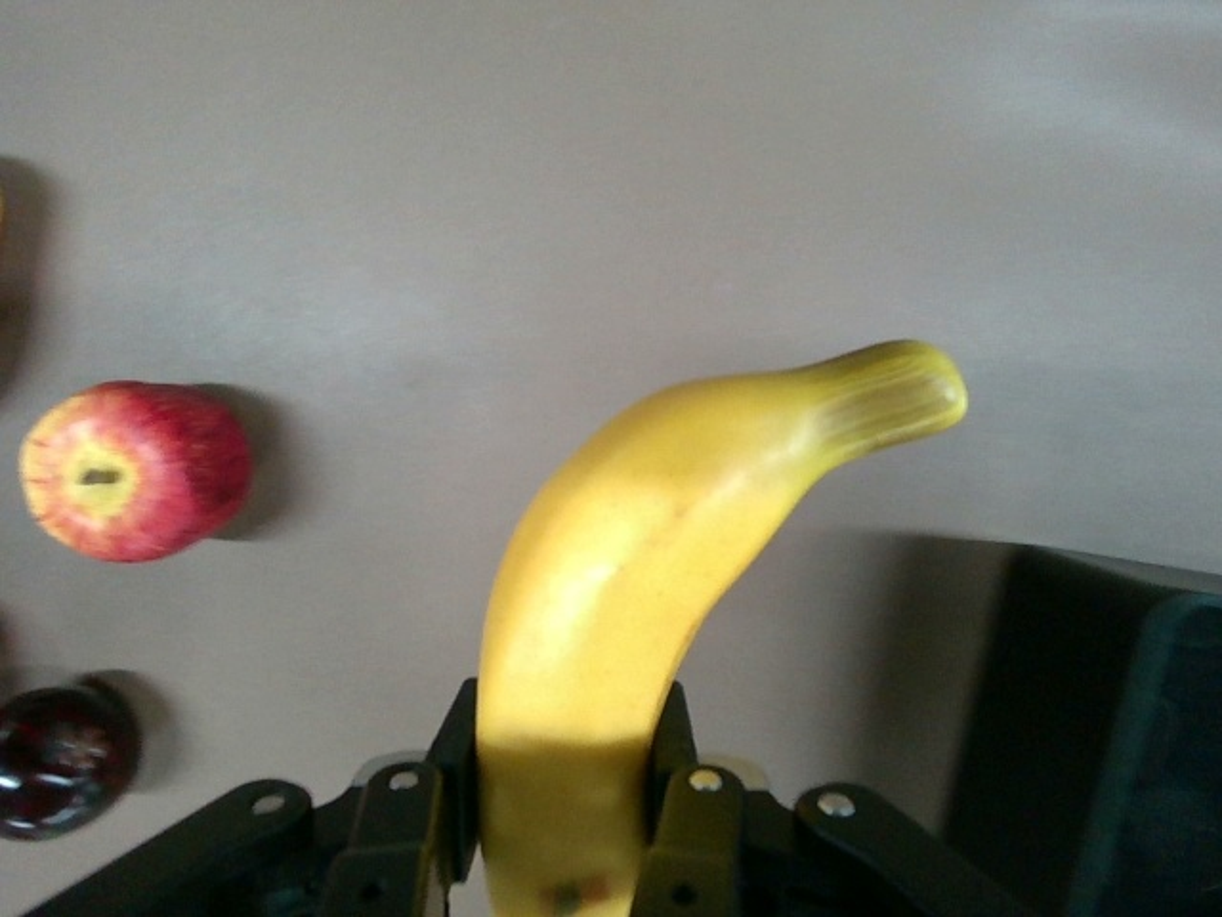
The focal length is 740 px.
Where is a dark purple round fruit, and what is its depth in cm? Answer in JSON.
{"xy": [63, 757], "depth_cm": 29.6}
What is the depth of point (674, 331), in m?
0.32
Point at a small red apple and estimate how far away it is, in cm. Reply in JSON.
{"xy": [130, 470], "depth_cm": 26.5}
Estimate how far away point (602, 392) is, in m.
0.33
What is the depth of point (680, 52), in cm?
30.8
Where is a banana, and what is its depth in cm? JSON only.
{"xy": [659, 574], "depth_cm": 12.3}
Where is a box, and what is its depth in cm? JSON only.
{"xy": [1098, 736], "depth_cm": 26.9}
